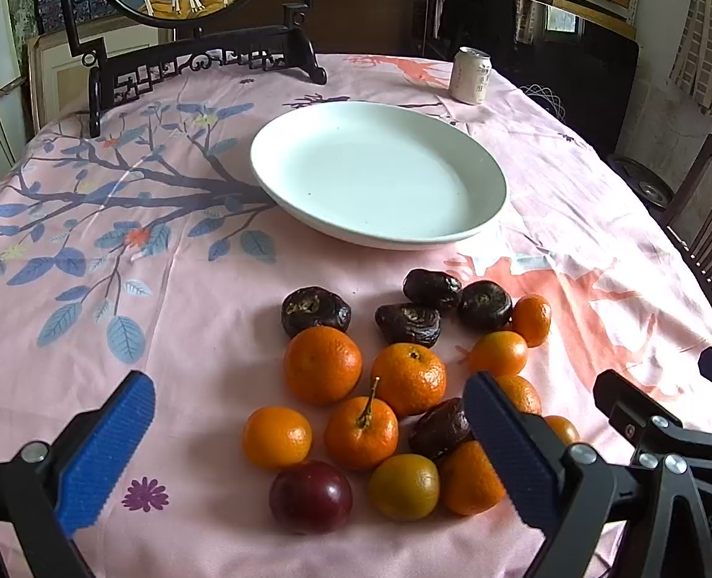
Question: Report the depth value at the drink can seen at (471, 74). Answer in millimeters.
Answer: 532

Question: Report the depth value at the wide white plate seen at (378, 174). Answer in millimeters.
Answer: 379

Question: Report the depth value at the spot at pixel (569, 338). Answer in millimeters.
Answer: 273

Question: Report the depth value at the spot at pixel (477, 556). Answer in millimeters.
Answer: 159

